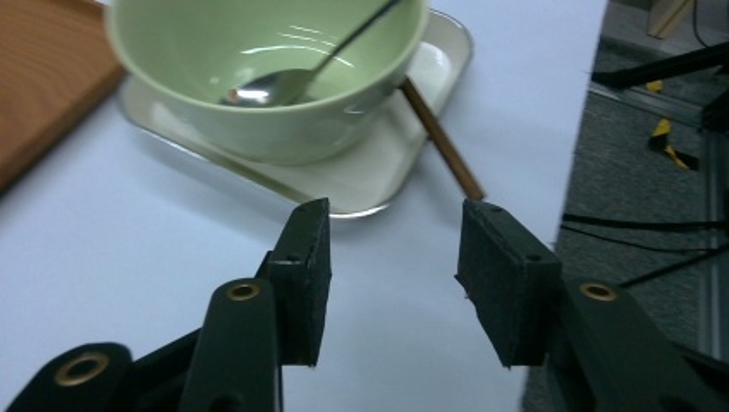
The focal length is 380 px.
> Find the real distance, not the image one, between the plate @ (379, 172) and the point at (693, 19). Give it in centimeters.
161.0 cm
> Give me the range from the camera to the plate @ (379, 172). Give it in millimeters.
184 mm
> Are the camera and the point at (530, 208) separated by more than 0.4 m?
nope
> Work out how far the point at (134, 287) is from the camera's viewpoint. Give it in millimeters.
153 mm
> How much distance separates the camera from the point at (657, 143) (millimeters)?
1008 mm
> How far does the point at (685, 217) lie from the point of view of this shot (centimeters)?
91.0 cm
